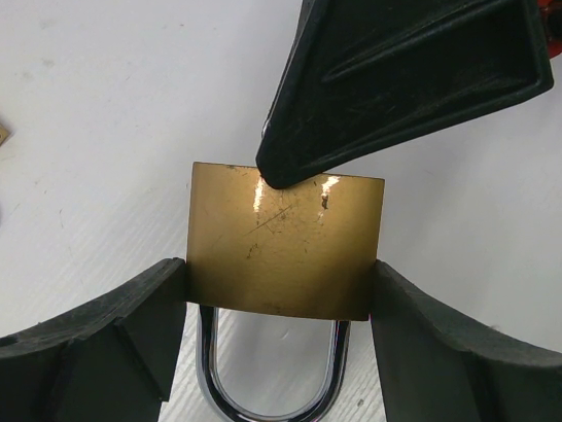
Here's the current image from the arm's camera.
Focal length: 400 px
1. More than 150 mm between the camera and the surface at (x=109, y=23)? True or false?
True
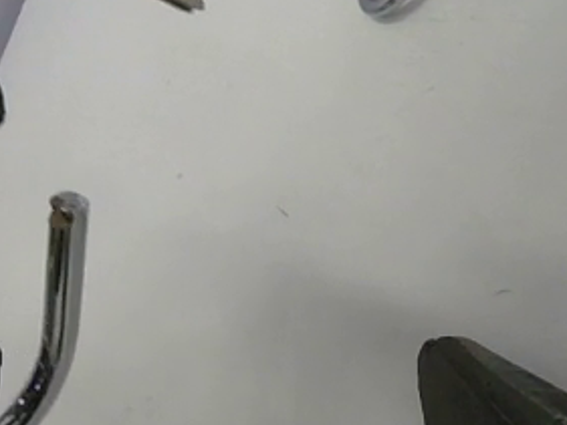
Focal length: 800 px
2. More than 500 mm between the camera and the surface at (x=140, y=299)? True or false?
False
